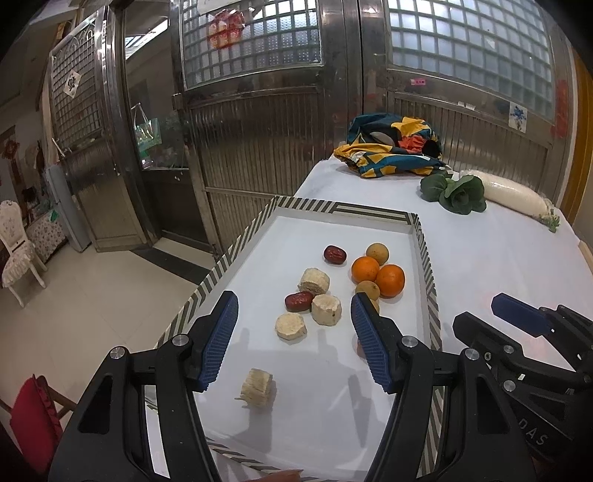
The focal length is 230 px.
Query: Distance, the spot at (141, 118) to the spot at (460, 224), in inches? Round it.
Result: About 74 inches
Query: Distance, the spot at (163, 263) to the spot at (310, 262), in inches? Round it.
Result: About 61 inches
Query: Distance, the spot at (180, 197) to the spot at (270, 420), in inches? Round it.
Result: About 59 inches
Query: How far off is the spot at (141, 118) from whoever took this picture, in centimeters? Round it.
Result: About 121 centimeters
